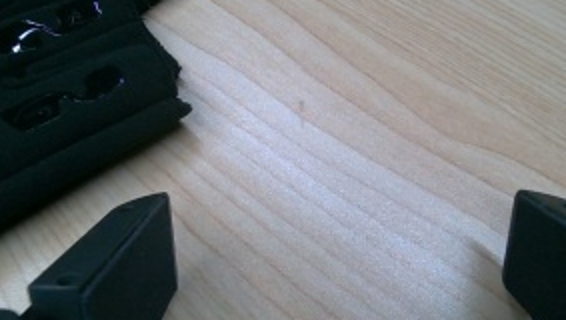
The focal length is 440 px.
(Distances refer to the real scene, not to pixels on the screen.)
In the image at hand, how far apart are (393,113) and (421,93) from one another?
0.012m

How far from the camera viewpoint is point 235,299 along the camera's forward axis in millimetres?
101

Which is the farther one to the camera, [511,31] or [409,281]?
[511,31]

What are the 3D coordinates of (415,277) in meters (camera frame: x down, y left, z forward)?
(0.028, -0.032, 0.102)

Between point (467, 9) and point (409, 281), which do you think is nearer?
point (409, 281)

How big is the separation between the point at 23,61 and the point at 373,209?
0.340 ft

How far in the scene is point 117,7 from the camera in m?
0.139

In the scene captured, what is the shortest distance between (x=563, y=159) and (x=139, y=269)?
0.371 ft

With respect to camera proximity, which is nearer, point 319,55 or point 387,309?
point 387,309

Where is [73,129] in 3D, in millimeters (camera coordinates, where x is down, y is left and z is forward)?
(-8, 54, 114)

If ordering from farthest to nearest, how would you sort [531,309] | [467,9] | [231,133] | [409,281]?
[467,9] > [231,133] > [409,281] > [531,309]

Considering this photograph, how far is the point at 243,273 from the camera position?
0.341 ft

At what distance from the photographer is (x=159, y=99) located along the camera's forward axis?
0.403 feet

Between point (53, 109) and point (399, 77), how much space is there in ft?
0.323

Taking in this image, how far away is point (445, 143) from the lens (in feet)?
0.399

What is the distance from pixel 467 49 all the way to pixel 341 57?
0.041 metres

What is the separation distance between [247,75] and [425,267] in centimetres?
7.7

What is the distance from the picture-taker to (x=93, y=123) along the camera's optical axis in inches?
4.55

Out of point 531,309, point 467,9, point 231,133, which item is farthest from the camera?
point 467,9

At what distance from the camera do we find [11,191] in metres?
0.109

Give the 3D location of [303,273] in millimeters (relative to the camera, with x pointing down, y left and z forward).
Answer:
(27, -5, 103)

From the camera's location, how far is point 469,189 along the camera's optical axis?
4.47 inches

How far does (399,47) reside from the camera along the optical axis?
0.142 meters
